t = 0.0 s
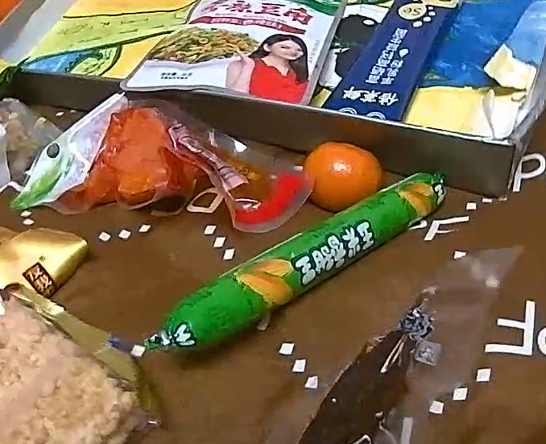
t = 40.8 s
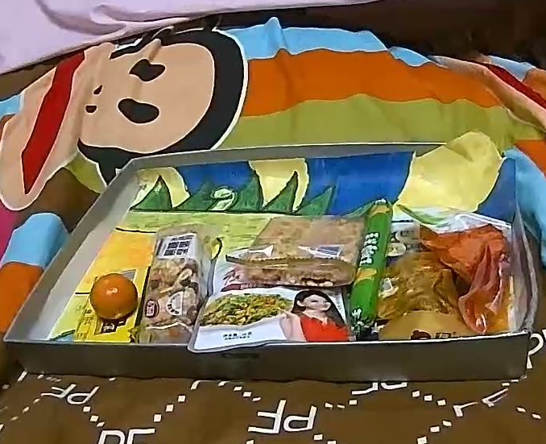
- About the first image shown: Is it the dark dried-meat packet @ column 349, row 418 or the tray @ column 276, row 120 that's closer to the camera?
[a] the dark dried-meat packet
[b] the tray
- [a] the dark dried-meat packet
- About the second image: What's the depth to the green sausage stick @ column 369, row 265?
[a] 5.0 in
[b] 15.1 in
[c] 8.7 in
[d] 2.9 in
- [b] 15.1 in
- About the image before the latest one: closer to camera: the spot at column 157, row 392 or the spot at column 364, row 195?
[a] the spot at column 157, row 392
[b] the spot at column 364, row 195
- [a] the spot at column 157, row 392
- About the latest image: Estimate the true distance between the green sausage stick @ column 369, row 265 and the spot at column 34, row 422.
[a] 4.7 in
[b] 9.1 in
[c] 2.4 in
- [b] 9.1 in
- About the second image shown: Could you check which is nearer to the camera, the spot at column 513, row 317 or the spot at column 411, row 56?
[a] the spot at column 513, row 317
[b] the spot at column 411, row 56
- [a] the spot at column 513, row 317
